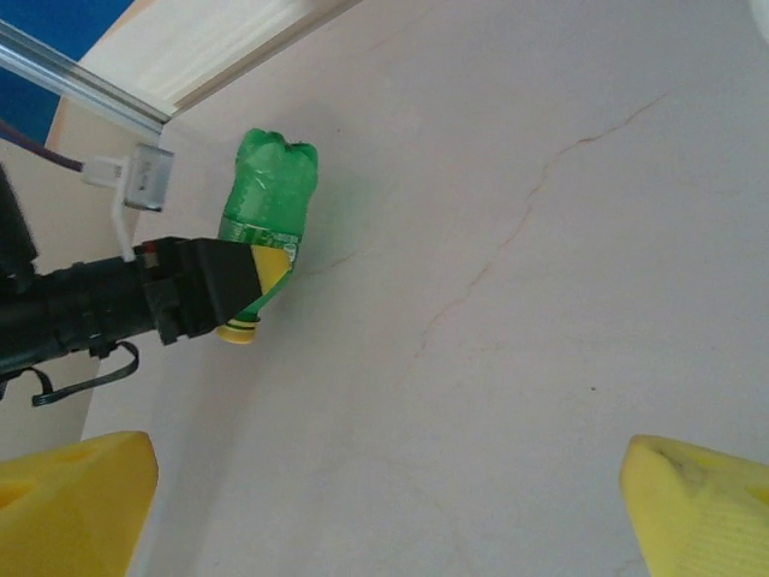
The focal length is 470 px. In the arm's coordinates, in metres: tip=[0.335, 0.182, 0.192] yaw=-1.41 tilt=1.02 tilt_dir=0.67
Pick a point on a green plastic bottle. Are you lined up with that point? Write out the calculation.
Green plastic bottle: pixel (276, 171)
Spot straight below the gripper: (621, 467)
Error right in the picture ≈ -0.188 m
Error up in the picture ≈ 0.208 m
Picture right, in the arm's axes = (cos(yaw), sin(yaw)) = (cos(-1.41), sin(-1.41)) = (0.160, -0.987)
Picture up, in the arm's axes = (-sin(yaw), cos(yaw)) = (0.987, 0.160)
Move = error right × picture right + error up × picture up = -0.188 × (0.160, -0.987) + 0.208 × (0.987, 0.160) = (0.175, 0.219) m
Goal = tip + move = (0.335, 0.182) + (0.175, 0.219) = (0.510, 0.401) m
Length of the move = √(0.175² + 0.219²) = 0.280 m
Lined up (within 0.02 m)? 0.280 ≥ 0.02, so no
